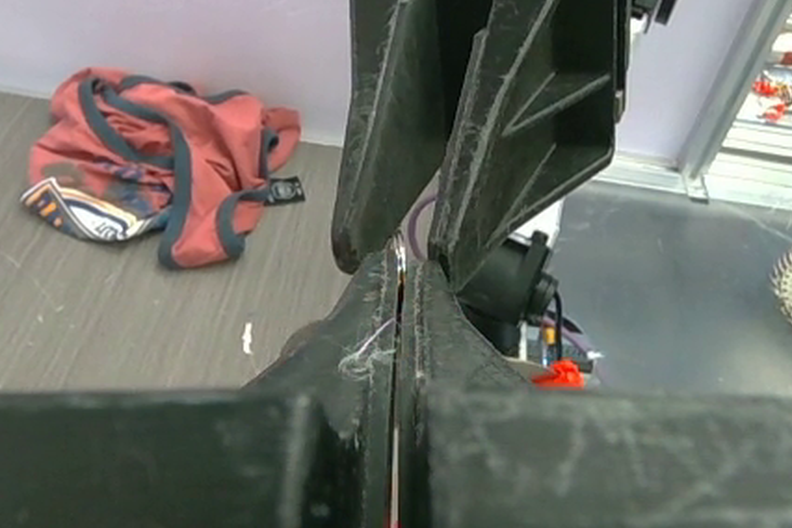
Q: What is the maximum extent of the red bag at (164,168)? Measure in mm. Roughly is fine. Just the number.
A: 270
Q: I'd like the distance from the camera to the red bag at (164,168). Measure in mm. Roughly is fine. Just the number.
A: 732
